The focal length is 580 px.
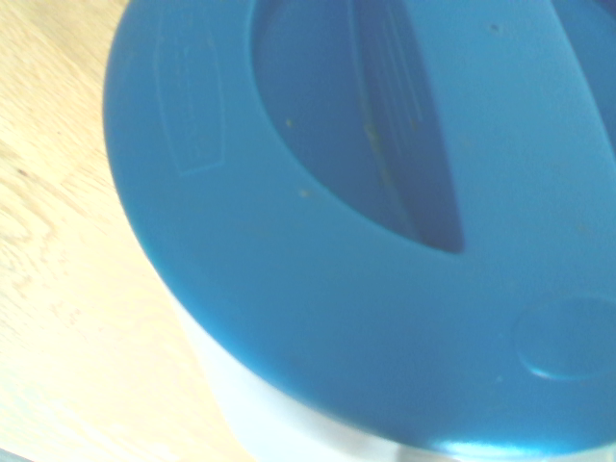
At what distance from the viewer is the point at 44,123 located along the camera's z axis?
0.269 meters

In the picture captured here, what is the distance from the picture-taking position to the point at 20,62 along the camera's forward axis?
0.832 ft

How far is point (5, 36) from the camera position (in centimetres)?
24.7

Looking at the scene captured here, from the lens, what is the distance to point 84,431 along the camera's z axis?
14.43 inches

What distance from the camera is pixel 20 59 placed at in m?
0.253

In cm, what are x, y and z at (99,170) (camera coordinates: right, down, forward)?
(-10.3, -2.7, 28.9)

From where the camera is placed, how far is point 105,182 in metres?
0.293

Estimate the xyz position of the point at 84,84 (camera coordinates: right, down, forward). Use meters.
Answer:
(-0.102, -0.064, 0.267)

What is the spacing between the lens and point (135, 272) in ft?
1.067

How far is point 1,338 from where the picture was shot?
314mm

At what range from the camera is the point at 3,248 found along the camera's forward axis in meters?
0.291

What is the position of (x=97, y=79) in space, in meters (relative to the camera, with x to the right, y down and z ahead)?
(-0.096, -0.067, 0.268)
